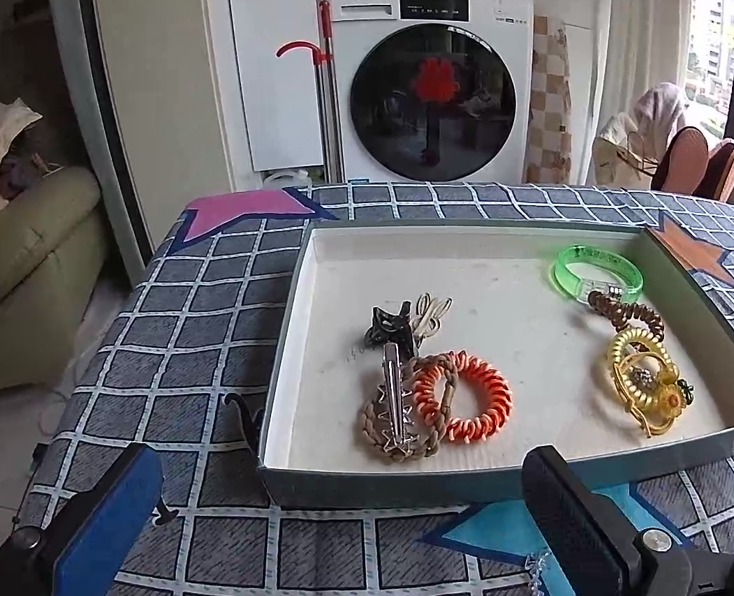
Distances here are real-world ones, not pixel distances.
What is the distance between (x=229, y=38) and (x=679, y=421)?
124.2 cm

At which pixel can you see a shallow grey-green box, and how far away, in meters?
(392, 487), 0.162 meters

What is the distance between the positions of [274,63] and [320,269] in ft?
3.34

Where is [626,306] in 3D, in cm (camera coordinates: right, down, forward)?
(18.5, 0.3, 26.7)

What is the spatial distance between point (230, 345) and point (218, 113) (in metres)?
0.79

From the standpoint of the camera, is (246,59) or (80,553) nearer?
(80,553)

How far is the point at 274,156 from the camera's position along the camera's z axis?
4.133 ft

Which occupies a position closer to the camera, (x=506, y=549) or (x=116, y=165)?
(x=506, y=549)

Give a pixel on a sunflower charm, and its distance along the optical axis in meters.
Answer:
[647, 383], 0.219 meters

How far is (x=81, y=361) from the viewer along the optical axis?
3.310 feet

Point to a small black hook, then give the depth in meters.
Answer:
(244,413), 0.227 meters

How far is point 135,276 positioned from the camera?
110.6 centimetres

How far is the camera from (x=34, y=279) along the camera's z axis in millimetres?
685

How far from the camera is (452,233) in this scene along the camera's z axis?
0.33 meters

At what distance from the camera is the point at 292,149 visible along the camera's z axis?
1.25 meters

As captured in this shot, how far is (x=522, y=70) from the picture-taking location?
1115 millimetres

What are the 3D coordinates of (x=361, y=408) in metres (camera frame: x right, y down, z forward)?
(-0.003, 0.058, 0.223)

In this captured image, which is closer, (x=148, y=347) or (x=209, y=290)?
(x=148, y=347)

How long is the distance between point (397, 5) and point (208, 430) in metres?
1.18

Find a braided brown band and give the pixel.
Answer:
(370, 425)

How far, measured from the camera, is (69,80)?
2.490 feet

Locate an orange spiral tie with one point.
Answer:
(461, 396)

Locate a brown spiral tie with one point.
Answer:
(624, 317)
